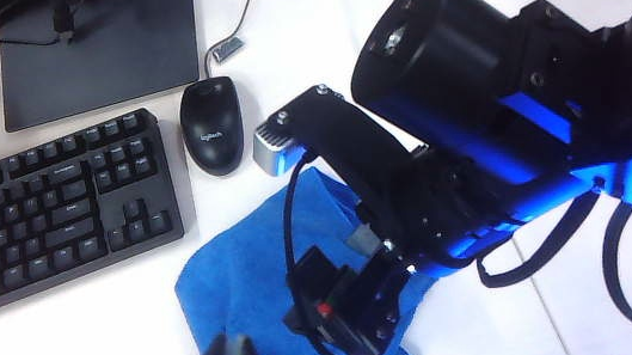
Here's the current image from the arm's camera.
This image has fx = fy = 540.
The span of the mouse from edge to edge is 2.3 inches.
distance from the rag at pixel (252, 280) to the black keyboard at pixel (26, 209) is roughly 9.1 inches
